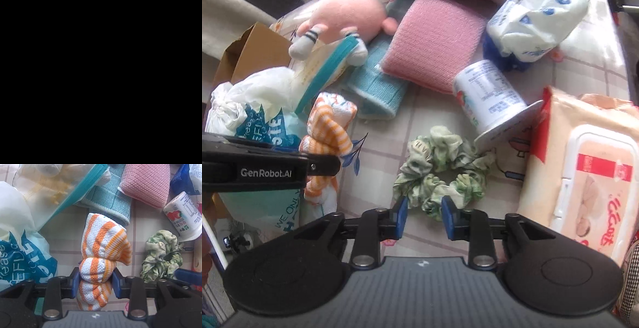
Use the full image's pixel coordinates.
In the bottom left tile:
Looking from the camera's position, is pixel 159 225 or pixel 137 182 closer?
pixel 137 182

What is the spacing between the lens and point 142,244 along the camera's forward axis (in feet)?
0.776

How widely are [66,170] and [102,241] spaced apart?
8.9cm

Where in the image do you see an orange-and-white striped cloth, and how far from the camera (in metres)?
(103, 240), 0.132 metres

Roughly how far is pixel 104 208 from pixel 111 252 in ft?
0.285

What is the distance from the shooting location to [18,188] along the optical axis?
0.513 ft

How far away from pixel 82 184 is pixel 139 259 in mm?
151

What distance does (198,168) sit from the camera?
6.55 inches

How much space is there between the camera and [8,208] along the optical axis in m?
0.112

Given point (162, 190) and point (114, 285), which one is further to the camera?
point (162, 190)

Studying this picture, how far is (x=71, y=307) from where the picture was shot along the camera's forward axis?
219 mm

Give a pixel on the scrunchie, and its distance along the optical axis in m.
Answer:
(162, 255), 0.214 m

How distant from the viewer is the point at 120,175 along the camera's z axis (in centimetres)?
19.7

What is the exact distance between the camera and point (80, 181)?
150 millimetres

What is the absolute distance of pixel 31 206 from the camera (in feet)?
0.490

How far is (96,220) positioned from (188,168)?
18.7 centimetres

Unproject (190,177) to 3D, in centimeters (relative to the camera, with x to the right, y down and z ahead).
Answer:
(14.3, -10.5, 18.2)

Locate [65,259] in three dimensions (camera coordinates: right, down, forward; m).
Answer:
(-0.053, 0.021, 0.217)

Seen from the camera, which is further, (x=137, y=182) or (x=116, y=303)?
(x=116, y=303)

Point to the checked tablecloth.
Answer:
(62, 224)
